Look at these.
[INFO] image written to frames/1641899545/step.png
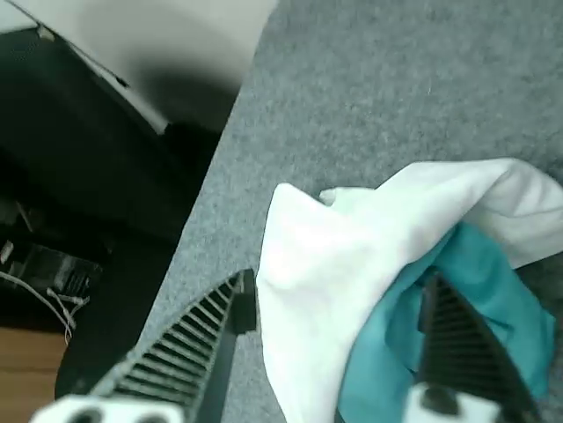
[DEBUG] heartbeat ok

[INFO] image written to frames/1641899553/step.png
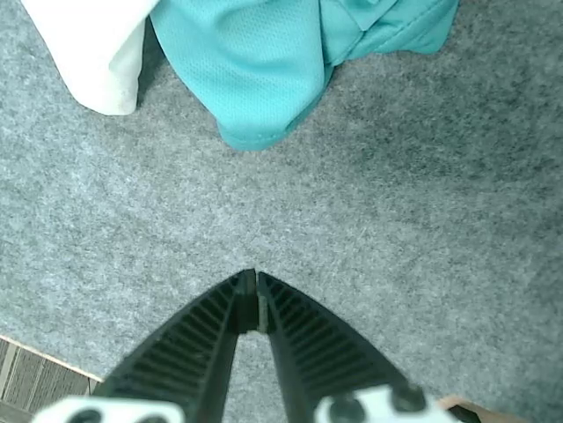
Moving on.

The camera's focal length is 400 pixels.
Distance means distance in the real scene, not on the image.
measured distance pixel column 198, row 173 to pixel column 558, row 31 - 6.7 inches
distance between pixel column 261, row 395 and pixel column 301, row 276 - 3.1 inches
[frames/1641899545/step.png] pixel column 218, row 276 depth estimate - 15.2 inches
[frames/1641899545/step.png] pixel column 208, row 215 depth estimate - 16.3 inches
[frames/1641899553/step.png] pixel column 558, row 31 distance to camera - 6.6 inches
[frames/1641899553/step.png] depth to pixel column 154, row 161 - 7.8 inches
